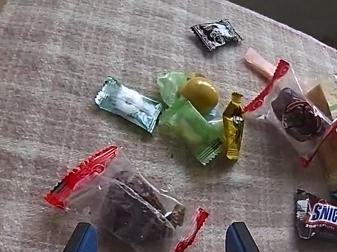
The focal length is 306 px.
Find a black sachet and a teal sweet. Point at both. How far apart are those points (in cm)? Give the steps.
Black sachet: at (215, 34), depth ≈ 25.0 cm
Teal sweet: at (127, 104), depth ≈ 20.1 cm
Offset in the image plane ≈ 9.9 cm
Depth offset = 25.0 − 20.1 = 4.9 cm
Total distance = √(offset in the image plane² + depth offset²) = √(9.9² + 4.9²) = 11.0 cm
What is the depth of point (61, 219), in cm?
16.4
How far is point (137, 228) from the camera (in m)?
0.16
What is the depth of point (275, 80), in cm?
22.9
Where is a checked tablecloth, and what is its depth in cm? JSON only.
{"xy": [69, 20], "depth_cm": 21.4}
